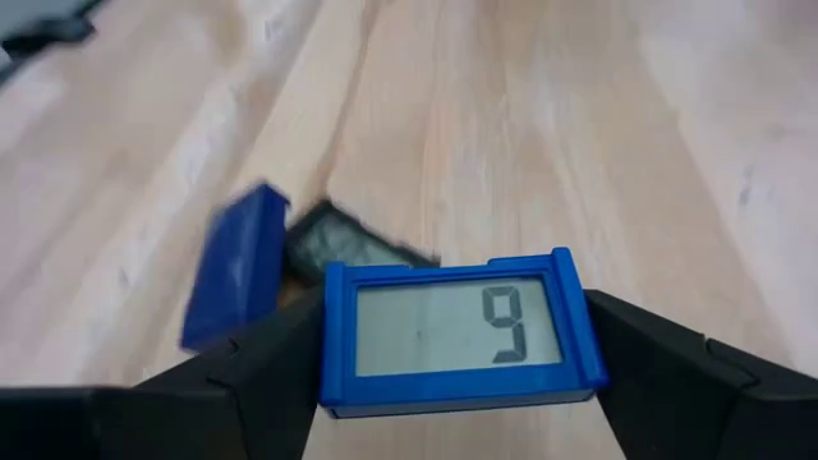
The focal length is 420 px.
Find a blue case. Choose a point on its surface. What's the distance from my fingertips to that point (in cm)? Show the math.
Where the fingertips would meet: pixel (450, 300), depth: about 10.9 cm
Blue case: pixel (566, 381), depth: about 8.6 cm
Forward = object depth - fingertip depth = 8.6 - 10.9 = -2.3 cm
Right of the fingertips: about 2.2 cm
Down from the fingertips: about 1.3 cm
Distance = sqrt(forward^2 + right^2 + down^2) = sqrt((-2.3)^2 + 2.2^2 + 1.3^2) = 3.4 cm
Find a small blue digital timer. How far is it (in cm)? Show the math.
Location: (453, 337)
Opposite edges: (325, 341), (589, 324)
Apparent size = sqrt((589 - 325)^2 + (341 - 324)^2) = 265 px
Actual size: about 5.8 cm
Depth = focal length * actual size / apparent size = 420 * 5.8 / 265 = 9.2 cm
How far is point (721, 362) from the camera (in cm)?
6.4
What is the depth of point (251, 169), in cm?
21.6
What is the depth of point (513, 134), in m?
0.23
